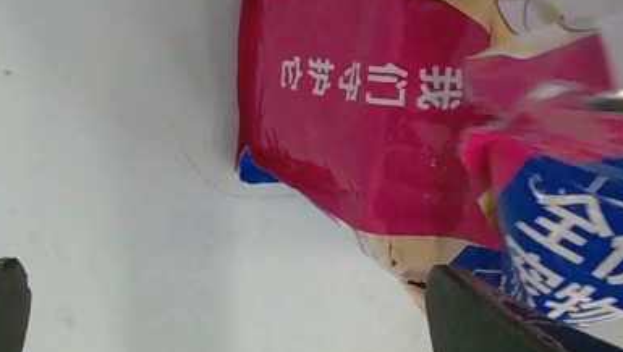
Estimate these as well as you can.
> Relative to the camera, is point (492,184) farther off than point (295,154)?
nope
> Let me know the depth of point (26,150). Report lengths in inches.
Point (26,150) sits about 13.2 inches away.
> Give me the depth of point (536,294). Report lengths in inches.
Close to 8.0 inches.
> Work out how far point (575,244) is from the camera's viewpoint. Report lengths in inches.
It's roughly 7.4 inches from the lens.
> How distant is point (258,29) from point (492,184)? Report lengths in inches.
Best guess: 7.1 inches.
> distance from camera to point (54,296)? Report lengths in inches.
Approximately 13.6 inches.
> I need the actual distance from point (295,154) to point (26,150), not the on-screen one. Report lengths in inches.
Looks like 5.3 inches.
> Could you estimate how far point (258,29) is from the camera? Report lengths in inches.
Somewhere near 13.4 inches.
